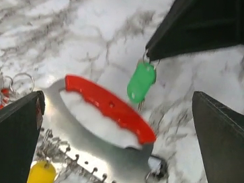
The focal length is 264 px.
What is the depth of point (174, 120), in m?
0.307
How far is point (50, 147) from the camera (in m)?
0.236
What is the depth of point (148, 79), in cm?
24.5
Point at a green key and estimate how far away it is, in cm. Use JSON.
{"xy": [141, 82], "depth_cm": 24.8}
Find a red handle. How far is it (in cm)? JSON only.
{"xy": [110, 106], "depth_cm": 28.1}
